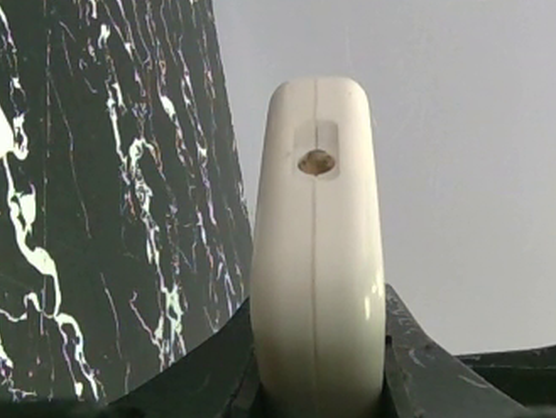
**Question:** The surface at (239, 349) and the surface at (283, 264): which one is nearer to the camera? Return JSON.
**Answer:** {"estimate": "surface at (283, 264)"}

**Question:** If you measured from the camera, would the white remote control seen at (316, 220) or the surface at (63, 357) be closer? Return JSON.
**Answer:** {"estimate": "white remote control seen at (316, 220)"}

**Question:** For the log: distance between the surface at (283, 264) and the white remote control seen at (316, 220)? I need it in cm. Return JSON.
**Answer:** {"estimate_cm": 0.8}

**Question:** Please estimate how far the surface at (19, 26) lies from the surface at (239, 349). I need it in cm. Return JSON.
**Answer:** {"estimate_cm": 28.6}

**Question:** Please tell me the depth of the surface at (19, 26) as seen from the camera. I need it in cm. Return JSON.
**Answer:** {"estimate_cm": 33.5}

